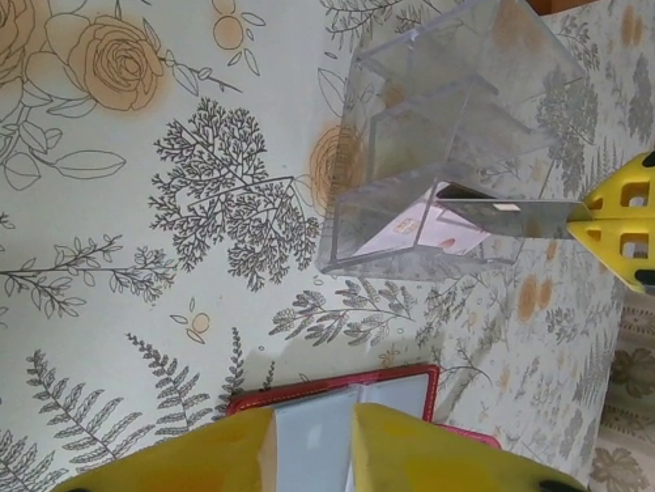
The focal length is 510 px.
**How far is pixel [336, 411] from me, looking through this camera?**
9.3 in

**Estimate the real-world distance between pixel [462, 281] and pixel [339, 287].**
4.8 in

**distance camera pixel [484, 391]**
15.1 in

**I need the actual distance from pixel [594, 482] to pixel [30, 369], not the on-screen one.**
32.1 in

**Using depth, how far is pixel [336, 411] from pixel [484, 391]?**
7.4 in

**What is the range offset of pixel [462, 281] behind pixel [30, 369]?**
7.5 in

